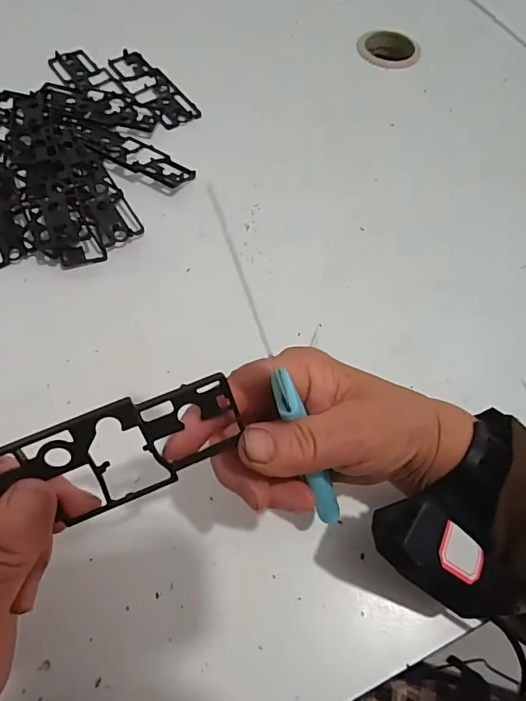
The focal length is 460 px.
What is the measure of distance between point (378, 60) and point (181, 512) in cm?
50.5

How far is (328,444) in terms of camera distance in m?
0.190

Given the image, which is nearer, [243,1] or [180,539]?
[180,539]

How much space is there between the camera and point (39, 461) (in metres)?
0.172

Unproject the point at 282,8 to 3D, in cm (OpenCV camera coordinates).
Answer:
(2.3, -41.0, 55.7)

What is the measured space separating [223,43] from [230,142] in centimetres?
16.5

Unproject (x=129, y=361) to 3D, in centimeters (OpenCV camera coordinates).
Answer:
(-9.3, 0.8, 32.2)

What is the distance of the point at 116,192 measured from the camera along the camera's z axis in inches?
15.08

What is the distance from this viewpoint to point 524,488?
218mm

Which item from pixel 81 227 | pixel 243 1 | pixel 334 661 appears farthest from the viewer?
pixel 243 1

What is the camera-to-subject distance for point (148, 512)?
27.7 cm

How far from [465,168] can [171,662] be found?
1.480ft

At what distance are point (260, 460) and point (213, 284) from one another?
0.661 feet

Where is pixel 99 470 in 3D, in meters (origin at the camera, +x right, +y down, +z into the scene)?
(-0.064, 0.047, 0.180)

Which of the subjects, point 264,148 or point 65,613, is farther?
point 264,148

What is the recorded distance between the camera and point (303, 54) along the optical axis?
19.89 inches

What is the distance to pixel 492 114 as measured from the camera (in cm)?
47.0

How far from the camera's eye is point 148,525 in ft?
0.897

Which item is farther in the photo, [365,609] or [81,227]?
[81,227]

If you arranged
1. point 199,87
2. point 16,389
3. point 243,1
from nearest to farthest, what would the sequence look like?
point 16,389
point 199,87
point 243,1

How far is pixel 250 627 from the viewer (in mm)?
251

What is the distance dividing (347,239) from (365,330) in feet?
0.291

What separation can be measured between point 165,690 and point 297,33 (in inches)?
24.24
